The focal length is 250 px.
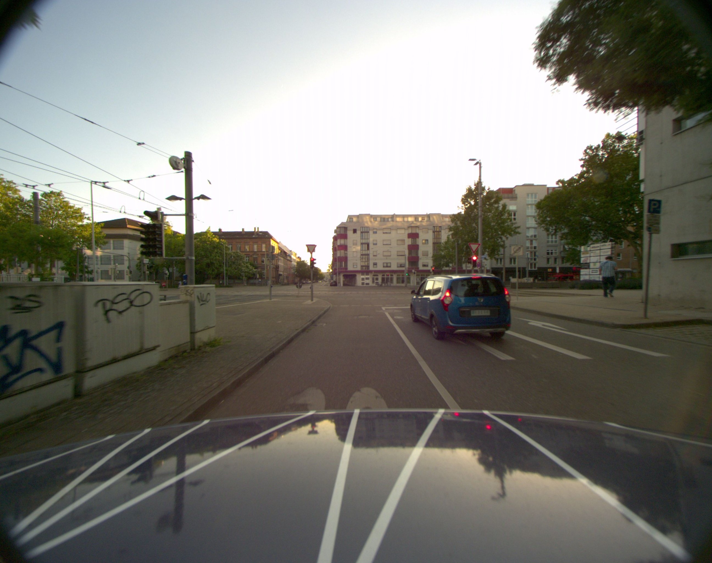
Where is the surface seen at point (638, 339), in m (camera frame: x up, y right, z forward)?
(-1.40, 7.19, 6.39)

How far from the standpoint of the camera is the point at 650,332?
22.2 feet

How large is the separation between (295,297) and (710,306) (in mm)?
21445

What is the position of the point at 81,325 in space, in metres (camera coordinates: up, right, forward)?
(-0.51, -3.39, 3.07)

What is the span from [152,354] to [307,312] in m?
8.34

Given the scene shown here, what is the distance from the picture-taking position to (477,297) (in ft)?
18.6

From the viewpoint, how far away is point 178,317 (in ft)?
15.9

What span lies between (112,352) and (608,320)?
41.4 feet

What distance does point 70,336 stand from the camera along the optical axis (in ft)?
9.82

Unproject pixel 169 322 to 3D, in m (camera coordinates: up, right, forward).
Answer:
(-0.70, -3.48, 4.64)

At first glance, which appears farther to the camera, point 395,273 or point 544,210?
point 395,273

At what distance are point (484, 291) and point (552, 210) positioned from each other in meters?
47.1

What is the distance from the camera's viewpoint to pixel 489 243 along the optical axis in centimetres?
3143

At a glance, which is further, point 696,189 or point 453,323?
point 696,189

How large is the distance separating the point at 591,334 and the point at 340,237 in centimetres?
5624

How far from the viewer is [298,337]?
751cm

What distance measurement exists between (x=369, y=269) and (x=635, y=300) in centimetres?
5039

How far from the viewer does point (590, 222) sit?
1484 inches

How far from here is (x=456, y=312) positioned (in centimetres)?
566

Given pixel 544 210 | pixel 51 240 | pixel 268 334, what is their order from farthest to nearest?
1. pixel 544 210
2. pixel 51 240
3. pixel 268 334

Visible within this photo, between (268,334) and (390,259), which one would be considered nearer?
(268,334)

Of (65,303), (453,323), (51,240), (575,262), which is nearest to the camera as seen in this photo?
(65,303)

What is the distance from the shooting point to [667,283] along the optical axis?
28.9 feet
